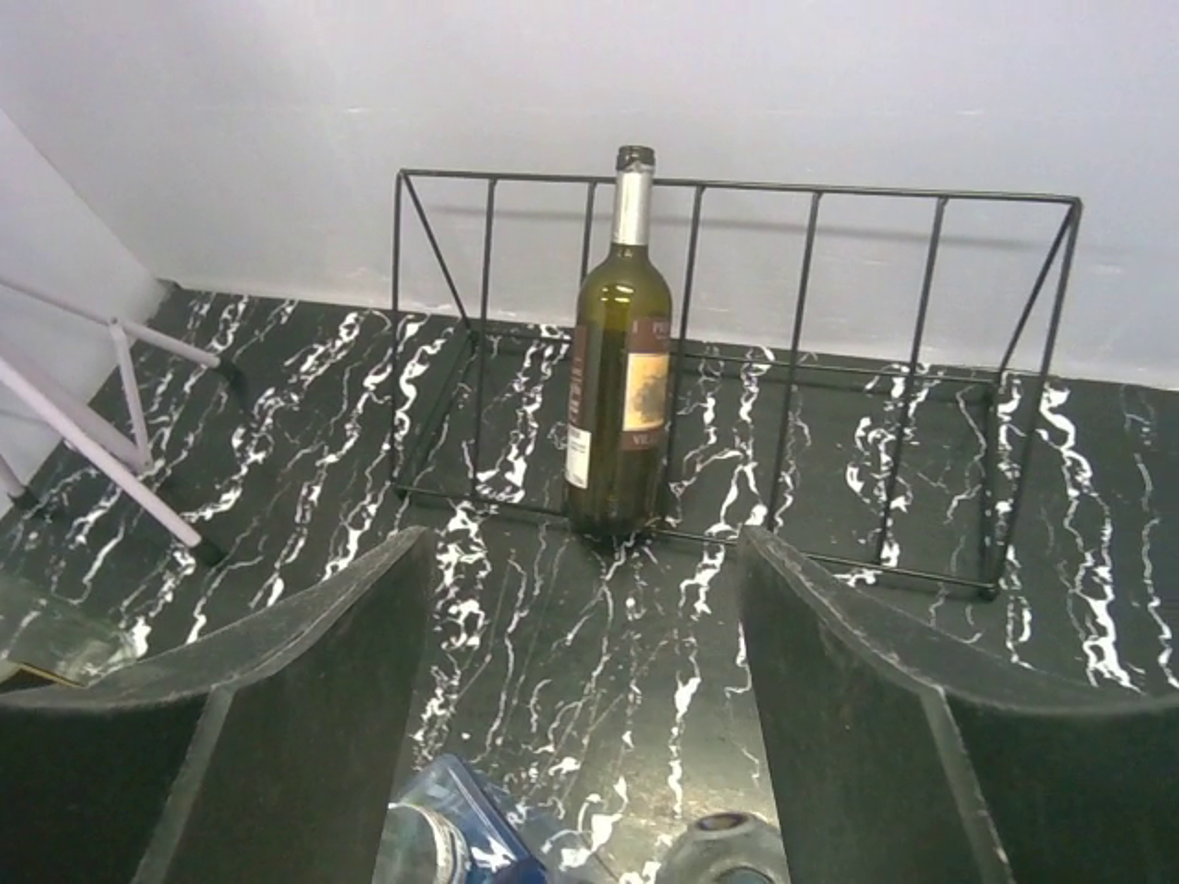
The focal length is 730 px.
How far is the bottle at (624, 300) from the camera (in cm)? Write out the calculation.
Real size ~ 29.9 cm
Edge pixels: (611, 539), (633, 145)
Apparent size = sqrt((633 - 611)**2 + (539 - 145)**2) = 395 px
Depth = focal length * real size / apparent size = 730 * 29.9 / 395 = 55.3 cm
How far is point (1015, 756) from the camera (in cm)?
5.4
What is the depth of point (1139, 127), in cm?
46.5
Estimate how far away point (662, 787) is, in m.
0.506
